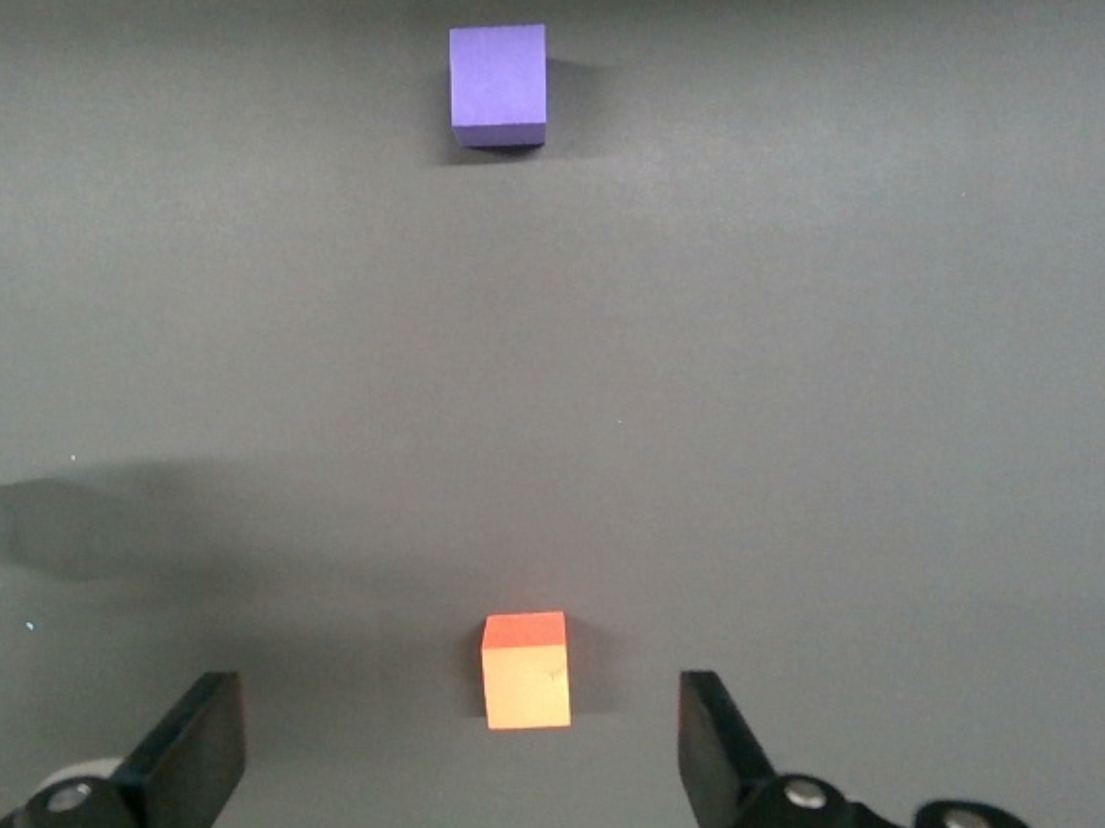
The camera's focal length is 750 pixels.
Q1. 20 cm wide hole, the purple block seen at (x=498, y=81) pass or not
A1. yep

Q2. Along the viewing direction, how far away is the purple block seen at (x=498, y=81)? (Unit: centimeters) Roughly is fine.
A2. 48 cm

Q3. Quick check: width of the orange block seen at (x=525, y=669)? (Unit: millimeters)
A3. 60 mm

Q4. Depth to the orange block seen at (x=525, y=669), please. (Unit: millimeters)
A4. 530 mm

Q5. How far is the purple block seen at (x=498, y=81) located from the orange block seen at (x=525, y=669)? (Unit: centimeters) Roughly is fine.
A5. 40 cm

